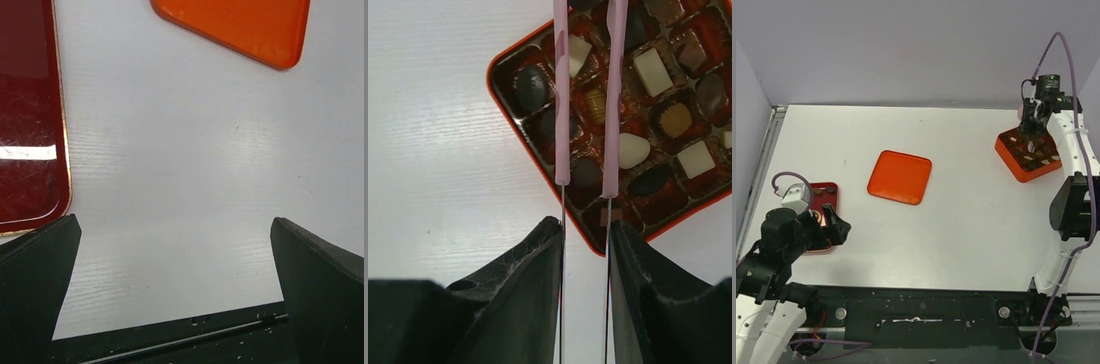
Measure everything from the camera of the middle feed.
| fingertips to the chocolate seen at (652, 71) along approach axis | 0.164 meters |
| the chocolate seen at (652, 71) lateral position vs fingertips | Right: 0.053 meters |
